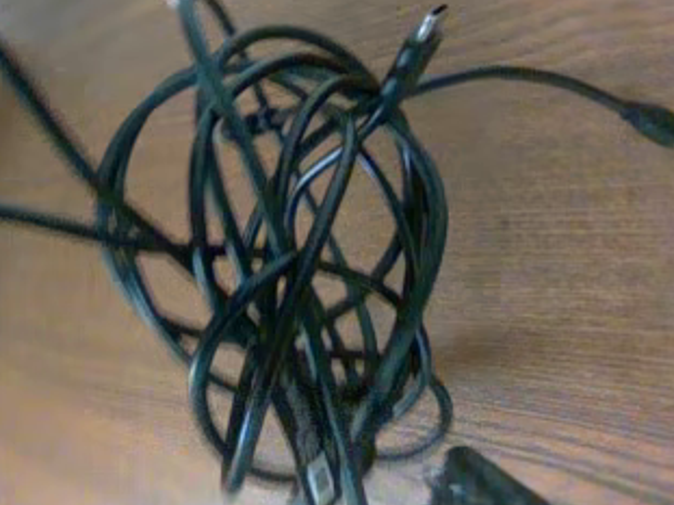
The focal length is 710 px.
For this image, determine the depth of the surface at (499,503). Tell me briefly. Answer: 3.2 inches or so.
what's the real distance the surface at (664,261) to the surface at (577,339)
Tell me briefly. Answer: About 1.4 inches apart.
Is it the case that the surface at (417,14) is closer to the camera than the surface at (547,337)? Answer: No
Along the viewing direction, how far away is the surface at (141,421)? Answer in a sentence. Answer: That's 15.9 inches.
